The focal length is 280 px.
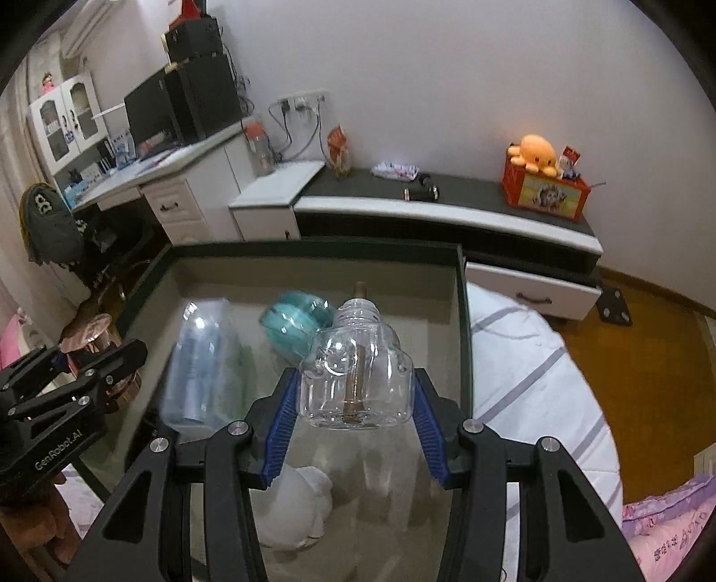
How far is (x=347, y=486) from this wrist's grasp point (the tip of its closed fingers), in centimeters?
7.1

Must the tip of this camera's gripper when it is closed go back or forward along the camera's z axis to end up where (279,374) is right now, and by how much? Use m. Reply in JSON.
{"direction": "forward", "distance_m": 0.066}

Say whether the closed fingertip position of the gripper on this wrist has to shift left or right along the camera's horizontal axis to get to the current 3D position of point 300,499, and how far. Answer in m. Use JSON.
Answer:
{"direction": "left", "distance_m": 0.022}

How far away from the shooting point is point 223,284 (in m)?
0.259

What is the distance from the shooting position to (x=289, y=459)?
6.09 inches

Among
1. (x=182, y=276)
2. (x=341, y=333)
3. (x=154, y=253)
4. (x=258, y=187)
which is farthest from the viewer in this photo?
(x=154, y=253)

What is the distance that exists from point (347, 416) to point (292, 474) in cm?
3.6

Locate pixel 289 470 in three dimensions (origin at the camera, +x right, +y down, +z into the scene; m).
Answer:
(-0.027, 0.070, 0.101)

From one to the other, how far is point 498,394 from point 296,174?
1.177m

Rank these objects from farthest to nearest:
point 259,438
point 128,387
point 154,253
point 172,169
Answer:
point 154,253
point 172,169
point 128,387
point 259,438

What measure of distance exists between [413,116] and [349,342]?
112.3 centimetres

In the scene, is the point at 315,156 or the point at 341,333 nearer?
the point at 341,333

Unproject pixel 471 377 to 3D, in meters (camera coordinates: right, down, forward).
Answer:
(0.058, 0.034, 0.123)

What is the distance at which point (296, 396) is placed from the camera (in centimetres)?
11.1

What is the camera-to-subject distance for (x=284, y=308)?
17.2 cm

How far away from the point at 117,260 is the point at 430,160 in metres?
1.915

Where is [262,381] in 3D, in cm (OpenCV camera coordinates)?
(-6.7, 5.6, 19.3)

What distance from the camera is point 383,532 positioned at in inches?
4.67

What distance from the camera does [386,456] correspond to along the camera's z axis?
151 millimetres

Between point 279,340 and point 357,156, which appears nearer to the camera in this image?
point 279,340

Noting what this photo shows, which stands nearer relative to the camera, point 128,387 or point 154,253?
point 128,387

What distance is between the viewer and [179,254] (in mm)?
244

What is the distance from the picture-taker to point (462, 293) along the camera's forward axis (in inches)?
6.35

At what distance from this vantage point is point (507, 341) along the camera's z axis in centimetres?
18.7

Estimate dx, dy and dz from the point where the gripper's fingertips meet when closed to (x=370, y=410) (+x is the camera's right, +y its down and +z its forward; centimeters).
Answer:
(0.6, 0.4, -2.6)

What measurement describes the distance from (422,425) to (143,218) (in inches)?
89.70

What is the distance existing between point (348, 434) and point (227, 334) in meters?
0.099
